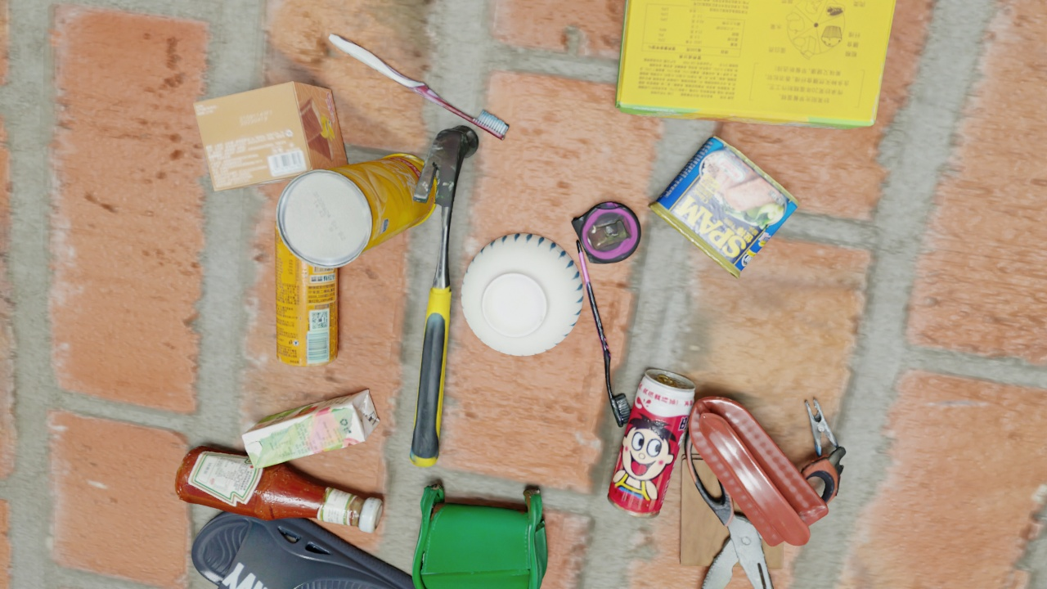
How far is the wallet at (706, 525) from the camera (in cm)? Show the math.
Edges: (696, 452), (696, 566)
True size across the line of sight ~ 11.2 cm
Size in pixels = 566 - 452 = 114 px
Focal length ~ 750 px
Distance = focal length * true size / size in pixels = 750 * 11.2 / 114 = 73.7 cm
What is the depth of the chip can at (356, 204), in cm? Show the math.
Edges: (285, 245), (434, 198)
True size across the line of sight ~ 12.8 cm
Size in pixels = sqrt((434 - 285)**2 + (245 - 198)**2) = 156 px
Distance = focal length * true size / size in pixels = 750 * 12.8 / 156 = 61.5 cm
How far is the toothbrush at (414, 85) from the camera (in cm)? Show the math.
Edges: (330, 35), (507, 132)
True size across the line of sight ~ 18.6 cm
Size in pixels = sqrt((507 - 330)**2 + (132 - 35)**2) = 202 px
Distance = focal length * true size / size in pixels = 750 * 18.6 / 202 = 69.1 cm
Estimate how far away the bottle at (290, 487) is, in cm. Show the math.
Edges: (177, 470), (381, 517)
True size across the line of sight ~ 21.3 cm
Size in pixels = sqrt((381 - 177)**2 + (517 - 470)**2) = 209 px
Distance = focal length * true size / size in pixels = 750 * 21.3 / 209 = 76.4 cm
